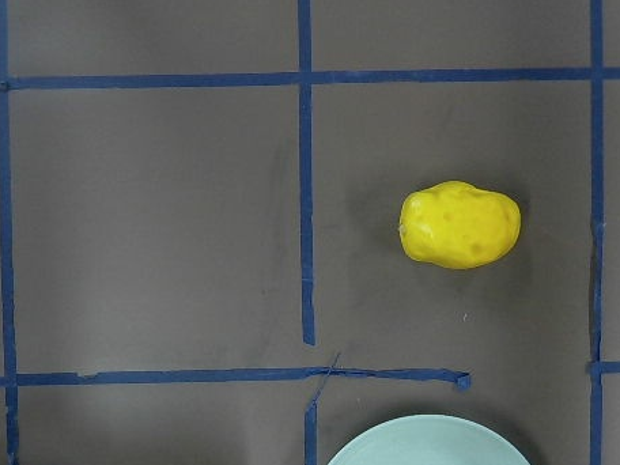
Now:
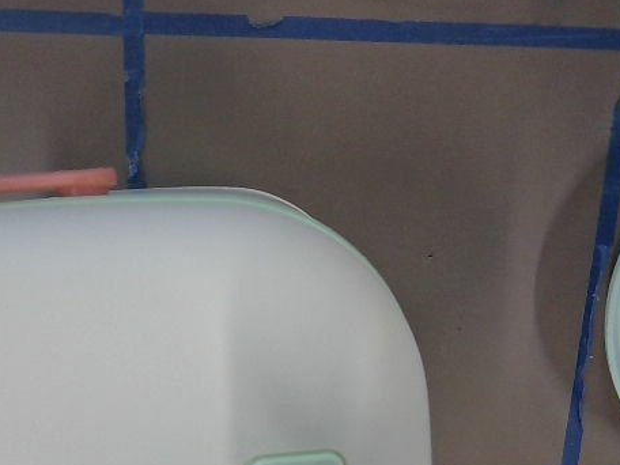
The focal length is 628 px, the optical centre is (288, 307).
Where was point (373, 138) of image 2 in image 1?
[157, 437]
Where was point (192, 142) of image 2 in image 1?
[47, 445]
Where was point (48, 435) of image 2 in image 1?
out of view
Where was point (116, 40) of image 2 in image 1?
[0, 389]
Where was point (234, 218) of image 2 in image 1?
out of view
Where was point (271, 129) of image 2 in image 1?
[94, 435]
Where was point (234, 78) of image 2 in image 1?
[71, 407]
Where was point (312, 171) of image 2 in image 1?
[120, 459]
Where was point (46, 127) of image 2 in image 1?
out of view
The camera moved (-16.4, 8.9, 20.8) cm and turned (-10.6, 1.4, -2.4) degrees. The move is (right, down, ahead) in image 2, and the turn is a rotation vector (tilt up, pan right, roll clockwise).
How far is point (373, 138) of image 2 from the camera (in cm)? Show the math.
In image 1: (157, 437)
Lens distortion: small
With the camera's turn undone = (157, 437) rotated by (10.6, -1.4, 2.4) degrees = (141, 314)
Shift in x = 141 - 373 = -232 px
Pixels from centre = 141 - 288 = -147 px
Depth = (focal length * move right - pixels from centre * move ahead) / shift = (628 * (-16.4) - (-147) * 20.8) / (-232) = (-10299.2 - (-3057.6)) / (-232) = -7241.6 / (-232) = 31.2 cm
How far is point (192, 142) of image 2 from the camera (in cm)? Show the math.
In image 1: (47, 445)
Lens distortion: small
With the camera's turn undone = (47, 445) rotated by (10.6, -1.4, 2.4) degrees = (32, 317)
Shift in y = 317 - 142 = 175 px
Pixels from centre = 317 - 307 = 10 px
Depth = (focal length * move down - pixels from centre * move ahead) / shift = (628 * 8.9 - 10 * 20.8) / 175 = (5589.2 - 208) / 175 = 5381.2 / 175 = 30.7 cm
